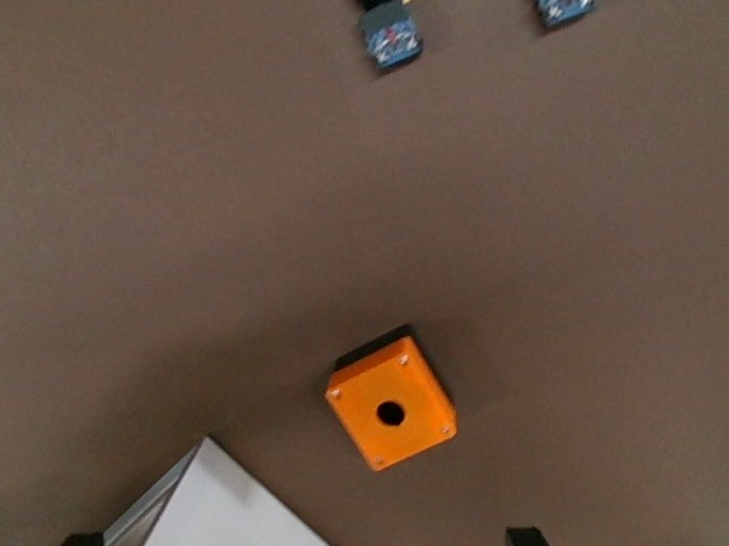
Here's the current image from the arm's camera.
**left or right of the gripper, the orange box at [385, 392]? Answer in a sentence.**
To bring the tool in line with the orange box at [385, 392], nudge it right.

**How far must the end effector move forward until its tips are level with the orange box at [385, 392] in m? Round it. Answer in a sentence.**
The along-axis distance from the fingertips to the orange box at [385, 392] works out to 0.34 metres.

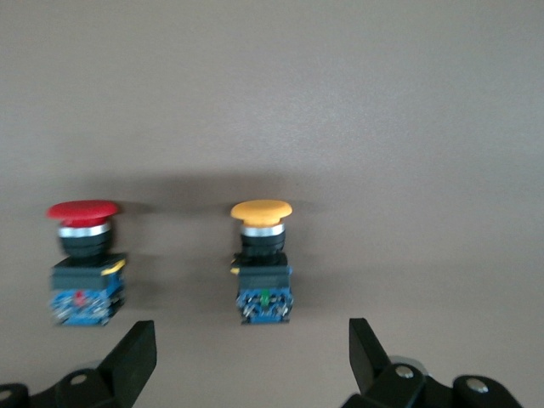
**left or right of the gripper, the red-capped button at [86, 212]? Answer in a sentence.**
To bring the tool in line with the red-capped button at [86, 212], nudge it left.

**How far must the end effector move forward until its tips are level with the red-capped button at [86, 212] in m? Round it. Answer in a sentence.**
The along-axis distance from the fingertips to the red-capped button at [86, 212] works out to 0.05 metres.

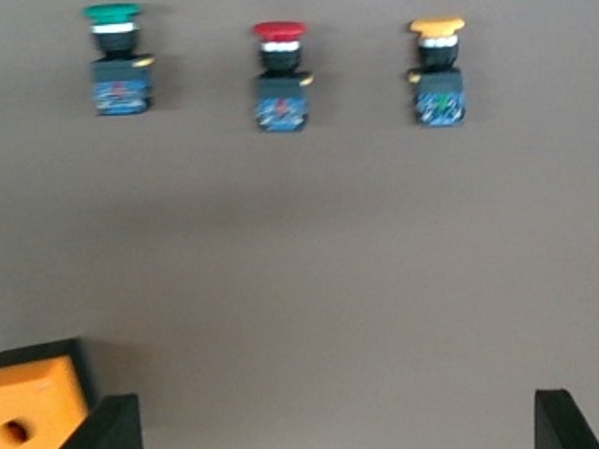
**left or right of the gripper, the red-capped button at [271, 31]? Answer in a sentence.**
To bring the tool in line with the red-capped button at [271, 31], nudge it left.

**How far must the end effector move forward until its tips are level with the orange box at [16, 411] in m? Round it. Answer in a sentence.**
The along-axis distance from the fingertips to the orange box at [16, 411] works out to 0.32 metres.

